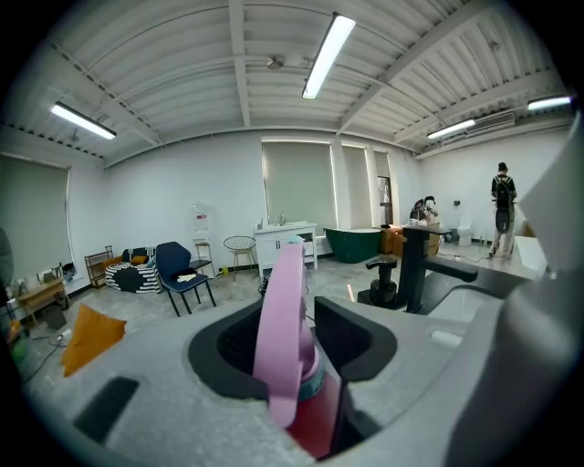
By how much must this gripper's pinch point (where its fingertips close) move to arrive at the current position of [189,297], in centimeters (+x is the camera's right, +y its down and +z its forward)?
(-144.9, 87.8, 144.1)

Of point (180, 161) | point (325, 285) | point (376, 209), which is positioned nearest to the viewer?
point (325, 285)

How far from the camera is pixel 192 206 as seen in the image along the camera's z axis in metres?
2.310

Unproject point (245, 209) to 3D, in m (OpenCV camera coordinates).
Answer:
(-0.889, -0.425, 2.538)

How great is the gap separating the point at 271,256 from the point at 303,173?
6.086 feet

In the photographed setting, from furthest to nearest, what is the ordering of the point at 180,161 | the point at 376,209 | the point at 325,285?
the point at 376,209 → the point at 180,161 → the point at 325,285

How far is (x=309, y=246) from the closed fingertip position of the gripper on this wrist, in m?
2.266

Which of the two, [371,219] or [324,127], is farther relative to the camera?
[371,219]

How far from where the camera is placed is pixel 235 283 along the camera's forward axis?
2.035 meters

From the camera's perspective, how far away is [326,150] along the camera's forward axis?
2.886 m

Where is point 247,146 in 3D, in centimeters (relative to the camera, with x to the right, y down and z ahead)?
(-89.9, -171.7, 244.3)

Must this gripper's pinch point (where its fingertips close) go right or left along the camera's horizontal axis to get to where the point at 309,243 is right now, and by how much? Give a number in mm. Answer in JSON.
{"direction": "right", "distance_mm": 291}

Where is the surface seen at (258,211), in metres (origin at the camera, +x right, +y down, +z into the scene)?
(-0.650, -0.393, 2.592)

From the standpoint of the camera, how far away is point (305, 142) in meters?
2.764

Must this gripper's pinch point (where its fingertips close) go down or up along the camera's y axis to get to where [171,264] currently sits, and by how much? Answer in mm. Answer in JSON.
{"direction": "down", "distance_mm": 319}

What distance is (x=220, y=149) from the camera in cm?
233.4

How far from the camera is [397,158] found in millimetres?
3173

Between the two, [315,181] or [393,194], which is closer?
[315,181]

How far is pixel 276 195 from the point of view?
2716 millimetres

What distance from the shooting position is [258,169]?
8.294 feet

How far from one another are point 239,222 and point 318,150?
7.666ft

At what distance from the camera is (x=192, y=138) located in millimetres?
2174

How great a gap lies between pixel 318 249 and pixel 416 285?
105.32 inches

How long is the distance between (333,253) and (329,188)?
1460 millimetres

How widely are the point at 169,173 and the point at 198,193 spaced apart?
0.864 m

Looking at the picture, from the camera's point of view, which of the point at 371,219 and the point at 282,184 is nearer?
the point at 282,184

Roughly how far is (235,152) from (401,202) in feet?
14.436
